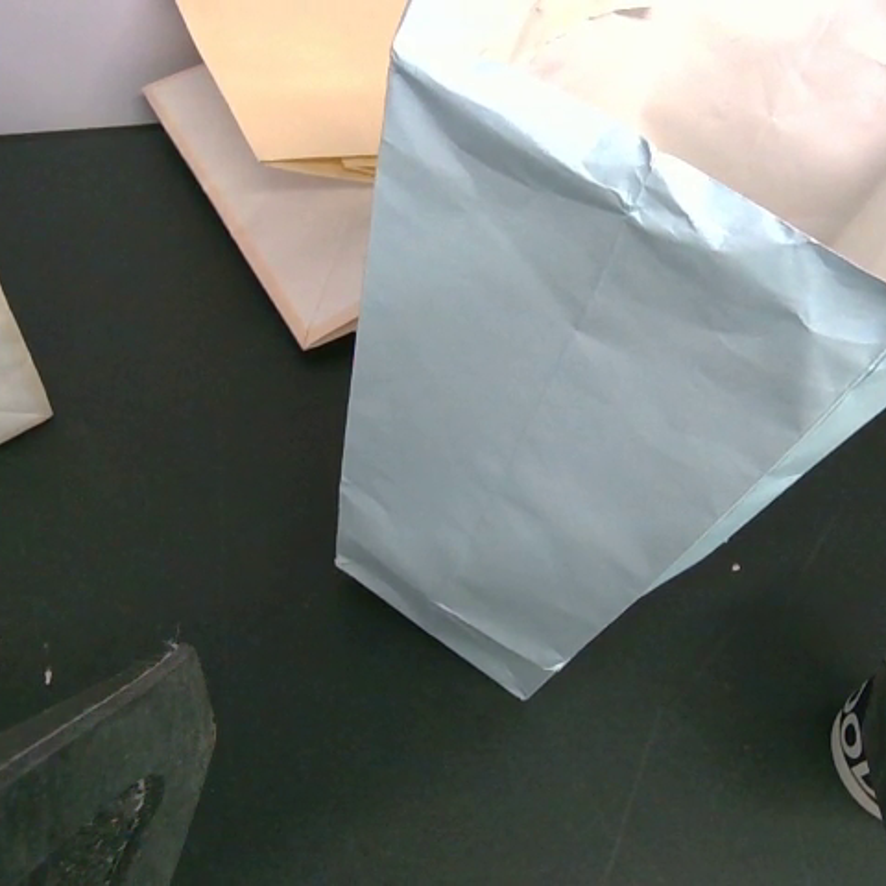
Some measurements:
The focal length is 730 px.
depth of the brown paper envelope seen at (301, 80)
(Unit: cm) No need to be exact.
46 cm.
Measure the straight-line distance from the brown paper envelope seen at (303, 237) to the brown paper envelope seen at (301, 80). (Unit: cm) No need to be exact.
10 cm.
